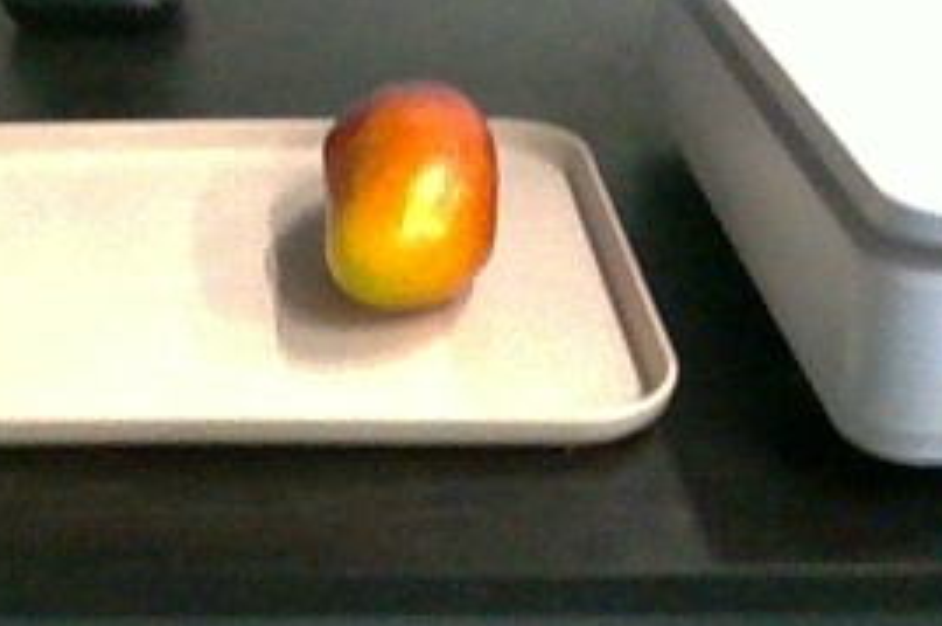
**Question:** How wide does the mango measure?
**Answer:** 5.7cm

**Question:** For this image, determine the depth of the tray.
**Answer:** 47.7cm

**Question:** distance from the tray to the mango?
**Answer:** 14.0cm

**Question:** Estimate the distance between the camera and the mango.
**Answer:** 45.0cm

